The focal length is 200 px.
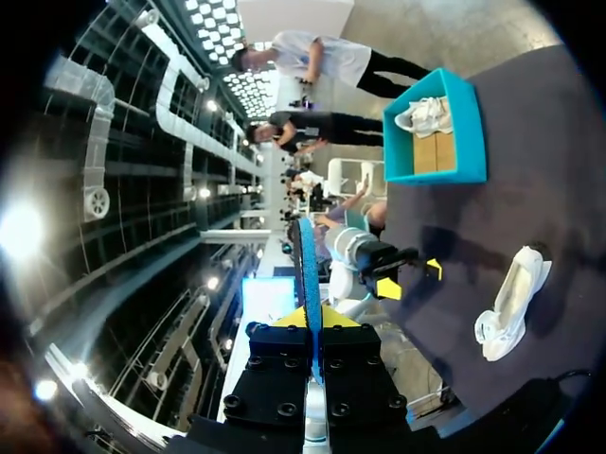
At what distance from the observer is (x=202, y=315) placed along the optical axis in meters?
4.595

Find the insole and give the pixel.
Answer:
(309,264)

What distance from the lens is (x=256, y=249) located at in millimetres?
6736

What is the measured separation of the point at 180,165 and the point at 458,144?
226.80 inches

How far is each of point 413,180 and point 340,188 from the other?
179.1cm

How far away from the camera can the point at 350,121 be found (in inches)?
64.32

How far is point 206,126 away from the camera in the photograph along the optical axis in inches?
194.31

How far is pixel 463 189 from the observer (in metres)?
0.462

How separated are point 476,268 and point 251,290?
2321mm

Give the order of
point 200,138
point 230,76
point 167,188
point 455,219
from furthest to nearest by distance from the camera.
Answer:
point 230,76, point 200,138, point 167,188, point 455,219

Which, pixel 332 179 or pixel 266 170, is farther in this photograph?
pixel 266 170

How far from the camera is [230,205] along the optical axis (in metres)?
6.748

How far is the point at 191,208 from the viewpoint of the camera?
5.108 metres

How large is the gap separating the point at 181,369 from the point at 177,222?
403.6 centimetres

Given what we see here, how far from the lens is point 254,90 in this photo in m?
5.641

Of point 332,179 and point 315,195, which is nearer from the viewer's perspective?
point 332,179

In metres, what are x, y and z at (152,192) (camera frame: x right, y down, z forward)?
(-3.950, -0.969, 3.553)

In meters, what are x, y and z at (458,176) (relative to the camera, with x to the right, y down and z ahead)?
(0.349, -0.138, 0.384)
